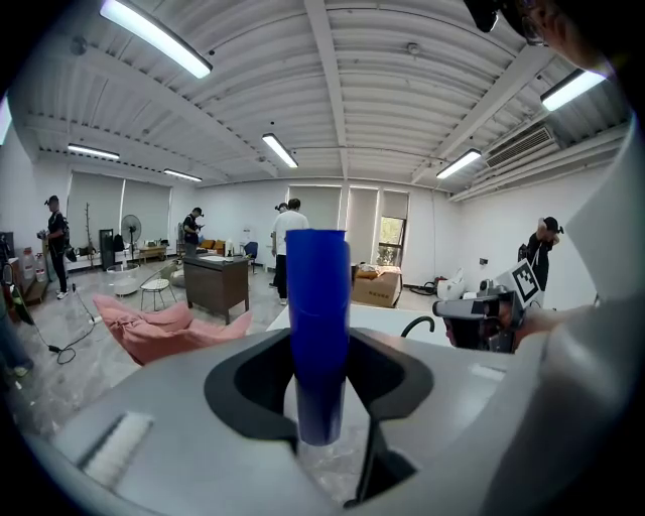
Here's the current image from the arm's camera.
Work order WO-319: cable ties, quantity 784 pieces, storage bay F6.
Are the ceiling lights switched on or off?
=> The ceiling lights are switched on.
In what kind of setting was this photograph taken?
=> It was taken in a large indoor room with white walls and a ribbed white ceiling.
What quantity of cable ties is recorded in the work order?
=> 784 pieces
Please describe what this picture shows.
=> A gripper's dark jaws are positioned around a blue cylindrical object, while several people stand in a bright room with furniture and boxes behind it.
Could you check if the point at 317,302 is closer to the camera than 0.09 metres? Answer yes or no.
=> Yes.
